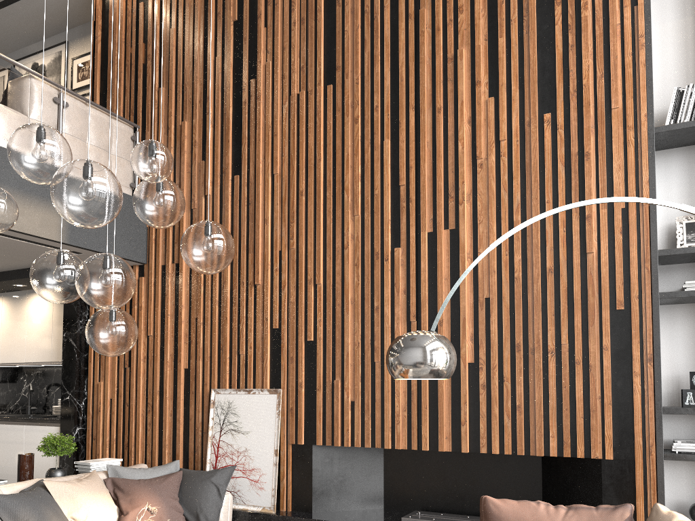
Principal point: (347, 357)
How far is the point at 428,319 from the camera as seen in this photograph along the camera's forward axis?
438cm

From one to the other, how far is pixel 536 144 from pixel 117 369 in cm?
424

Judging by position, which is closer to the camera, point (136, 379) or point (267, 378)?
point (267, 378)

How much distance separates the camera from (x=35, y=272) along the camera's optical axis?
253 cm

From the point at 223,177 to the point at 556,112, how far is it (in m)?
2.82

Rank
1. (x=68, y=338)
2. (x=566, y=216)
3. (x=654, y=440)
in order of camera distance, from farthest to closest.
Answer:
(x=68, y=338) > (x=566, y=216) > (x=654, y=440)

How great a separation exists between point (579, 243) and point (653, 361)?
949 millimetres

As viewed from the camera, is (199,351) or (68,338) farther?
(68,338)

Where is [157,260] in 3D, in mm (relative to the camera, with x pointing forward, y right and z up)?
(5588, -1791, 913)

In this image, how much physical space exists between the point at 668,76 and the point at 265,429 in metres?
3.97

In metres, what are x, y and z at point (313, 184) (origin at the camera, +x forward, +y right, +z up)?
(4.87, -0.28, 1.42)

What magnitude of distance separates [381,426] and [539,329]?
1.36 metres

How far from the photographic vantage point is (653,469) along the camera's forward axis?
3.66 m

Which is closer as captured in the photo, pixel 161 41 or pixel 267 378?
pixel 267 378

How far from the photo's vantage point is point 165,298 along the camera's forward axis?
5.51m

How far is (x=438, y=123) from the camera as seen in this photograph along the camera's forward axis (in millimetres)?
4387

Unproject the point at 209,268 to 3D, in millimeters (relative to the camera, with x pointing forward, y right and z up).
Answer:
(2604, -605, 387)

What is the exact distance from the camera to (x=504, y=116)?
416 cm

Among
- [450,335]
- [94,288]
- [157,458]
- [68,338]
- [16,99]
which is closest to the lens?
[94,288]

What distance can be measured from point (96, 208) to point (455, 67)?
331 centimetres

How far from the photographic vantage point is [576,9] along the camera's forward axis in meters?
4.02

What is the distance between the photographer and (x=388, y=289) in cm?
451

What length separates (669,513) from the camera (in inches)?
109
